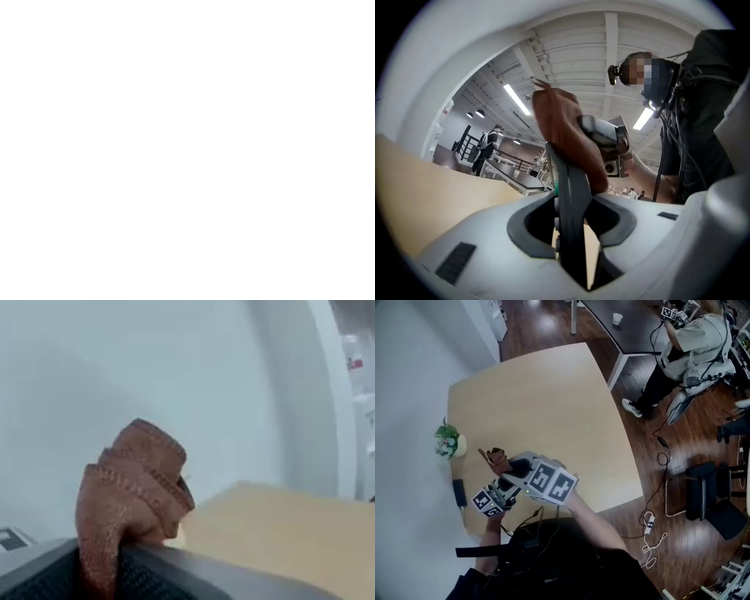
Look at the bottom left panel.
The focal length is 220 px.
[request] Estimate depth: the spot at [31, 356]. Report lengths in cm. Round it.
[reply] 42 centimeters
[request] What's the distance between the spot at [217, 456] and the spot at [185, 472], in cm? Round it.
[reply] 16 centimeters
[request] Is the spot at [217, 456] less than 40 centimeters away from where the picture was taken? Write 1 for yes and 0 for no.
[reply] 0
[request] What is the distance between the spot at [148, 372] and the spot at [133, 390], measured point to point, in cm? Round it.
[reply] 8 centimeters
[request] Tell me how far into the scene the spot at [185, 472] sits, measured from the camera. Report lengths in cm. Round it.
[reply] 76 centimeters
